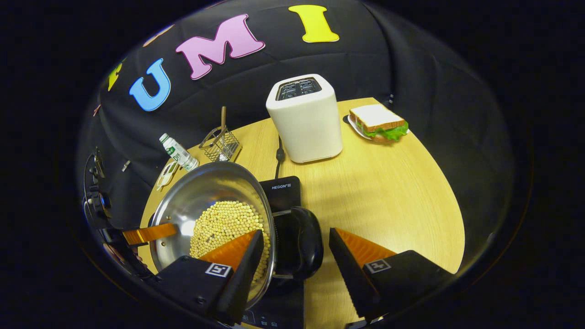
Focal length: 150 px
the surface at (239, 72) depth (from camera):
46.4 centimeters
true distance the surface at (255, 255) to the surface at (231, 135):
41.4 centimeters
the surface at (375, 216) distance to camera:
19.8 centimeters
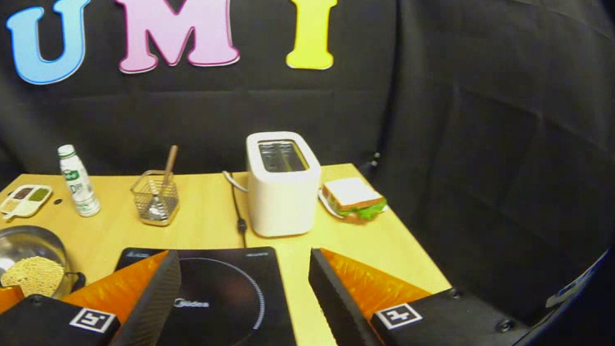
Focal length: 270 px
the surface at (50, 286) depth (from camera):
26.1 centimeters
true distance the surface at (223, 92) to the surface at (343, 261):
74.8 centimeters
the surface at (386, 206) distance to camera:
62.0 centimeters
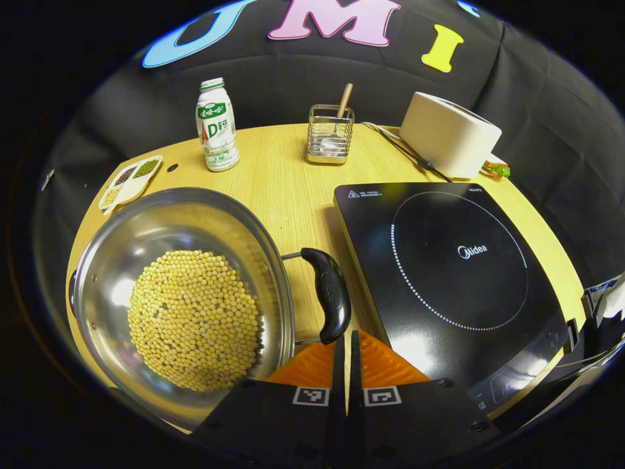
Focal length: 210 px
the surface at (265, 221) depth (from camera):
27.1 centimeters
true distance the surface at (190, 253) to the surface at (461, 244):
30.9 centimeters
the surface at (208, 118) distance to camera:
25.5 centimeters
